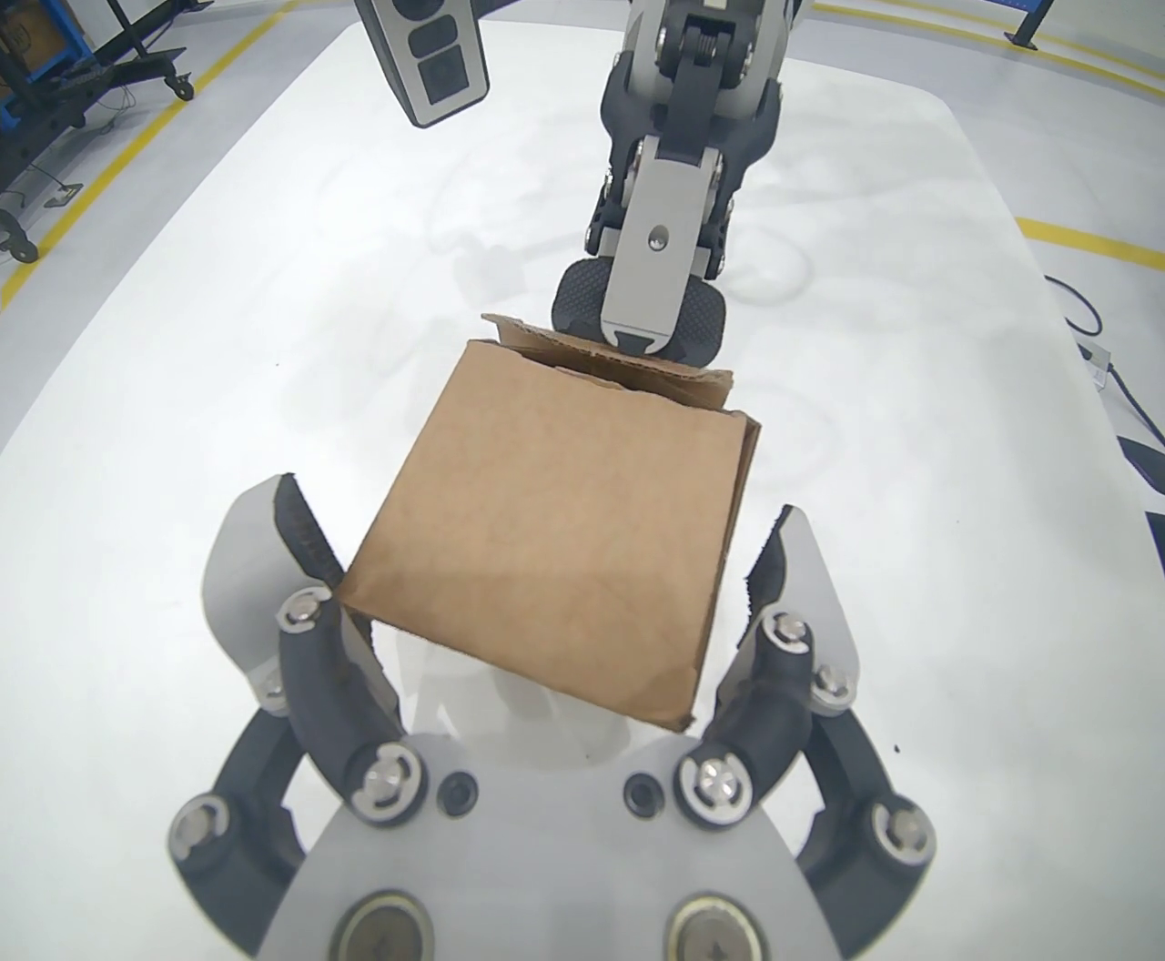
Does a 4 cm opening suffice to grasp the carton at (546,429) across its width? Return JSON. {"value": false}
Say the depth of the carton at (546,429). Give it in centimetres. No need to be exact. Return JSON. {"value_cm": 11}
